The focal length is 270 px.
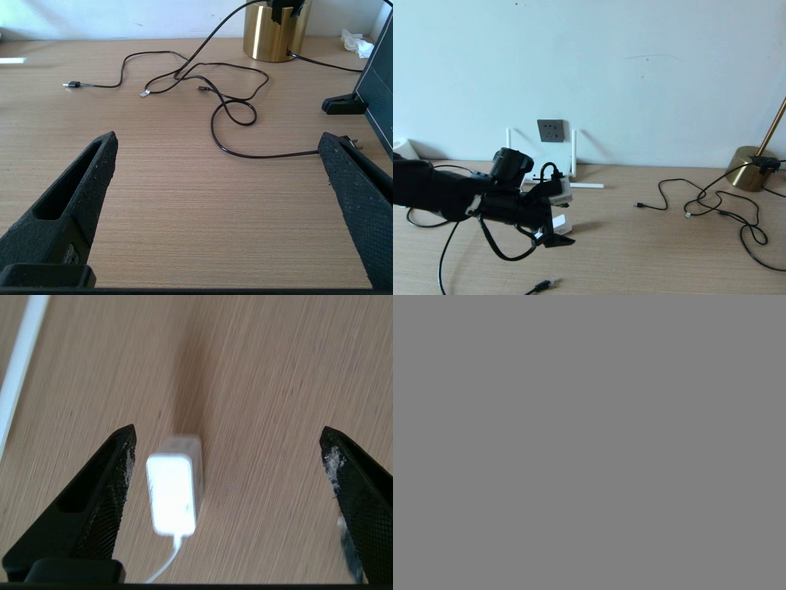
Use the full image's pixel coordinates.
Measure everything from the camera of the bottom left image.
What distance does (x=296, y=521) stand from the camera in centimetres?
19.7

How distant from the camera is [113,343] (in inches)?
9.05

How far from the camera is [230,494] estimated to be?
207mm

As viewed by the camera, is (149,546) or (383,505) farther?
(149,546)

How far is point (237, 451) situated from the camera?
0.207 m

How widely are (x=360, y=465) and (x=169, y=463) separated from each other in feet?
0.311

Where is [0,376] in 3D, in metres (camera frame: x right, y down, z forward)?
(-0.177, -0.060, 0.246)

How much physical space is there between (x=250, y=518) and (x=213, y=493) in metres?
0.034

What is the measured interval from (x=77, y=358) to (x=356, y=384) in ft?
0.751

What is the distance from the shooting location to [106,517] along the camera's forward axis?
0.082 m

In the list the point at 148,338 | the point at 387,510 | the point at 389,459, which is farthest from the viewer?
the point at 148,338

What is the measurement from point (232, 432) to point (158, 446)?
61mm

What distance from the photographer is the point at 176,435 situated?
0.216 meters

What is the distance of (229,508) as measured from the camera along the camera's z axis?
206 mm

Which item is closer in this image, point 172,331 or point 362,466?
point 362,466

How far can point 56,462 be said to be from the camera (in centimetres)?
23.4

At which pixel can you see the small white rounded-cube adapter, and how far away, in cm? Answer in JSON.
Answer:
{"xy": [176, 485], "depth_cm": 15.4}

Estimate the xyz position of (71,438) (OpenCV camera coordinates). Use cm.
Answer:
(-10.7, -0.4, 23.2)
